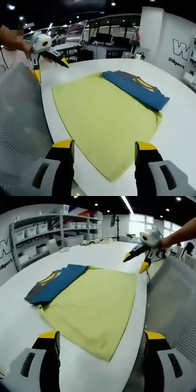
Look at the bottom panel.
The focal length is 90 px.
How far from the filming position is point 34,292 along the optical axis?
0.310m

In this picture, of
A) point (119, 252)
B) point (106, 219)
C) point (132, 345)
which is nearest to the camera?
point (132, 345)

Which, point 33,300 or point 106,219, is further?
point 106,219

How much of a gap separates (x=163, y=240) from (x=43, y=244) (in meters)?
3.097

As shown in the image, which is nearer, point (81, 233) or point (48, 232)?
point (48, 232)

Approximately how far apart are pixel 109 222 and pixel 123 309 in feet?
19.585

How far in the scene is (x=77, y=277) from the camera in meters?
0.379

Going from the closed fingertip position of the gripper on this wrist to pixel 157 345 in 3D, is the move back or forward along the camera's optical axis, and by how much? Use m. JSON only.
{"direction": "back", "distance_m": 0.062}

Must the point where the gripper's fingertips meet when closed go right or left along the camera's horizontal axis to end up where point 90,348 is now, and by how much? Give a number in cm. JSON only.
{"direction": "left", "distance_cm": 2.0}

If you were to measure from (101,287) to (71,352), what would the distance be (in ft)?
0.755

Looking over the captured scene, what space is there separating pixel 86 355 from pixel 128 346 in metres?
0.089

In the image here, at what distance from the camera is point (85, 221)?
116.89 inches

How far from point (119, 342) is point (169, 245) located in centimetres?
42.8

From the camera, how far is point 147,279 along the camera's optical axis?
1.147 ft

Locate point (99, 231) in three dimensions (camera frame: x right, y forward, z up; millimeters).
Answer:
(27, 4043, 3629)

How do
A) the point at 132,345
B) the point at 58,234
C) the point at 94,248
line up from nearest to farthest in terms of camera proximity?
the point at 132,345
the point at 94,248
the point at 58,234

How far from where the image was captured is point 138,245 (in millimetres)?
303

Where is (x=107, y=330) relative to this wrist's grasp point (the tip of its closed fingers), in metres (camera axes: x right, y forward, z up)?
(0.017, 0.059, -0.032)

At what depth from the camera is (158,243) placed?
232 millimetres

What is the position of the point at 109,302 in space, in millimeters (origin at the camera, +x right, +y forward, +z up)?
(35, 252, -24)

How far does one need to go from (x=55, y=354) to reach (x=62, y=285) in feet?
0.996

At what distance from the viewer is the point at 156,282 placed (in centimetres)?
28.5

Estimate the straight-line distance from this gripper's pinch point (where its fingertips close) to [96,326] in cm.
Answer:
7.3

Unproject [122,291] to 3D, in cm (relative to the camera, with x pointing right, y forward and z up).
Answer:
(8.5, 29.1, 1.1)

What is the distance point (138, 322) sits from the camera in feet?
0.633

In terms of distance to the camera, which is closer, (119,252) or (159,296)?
(159,296)

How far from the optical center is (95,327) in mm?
191
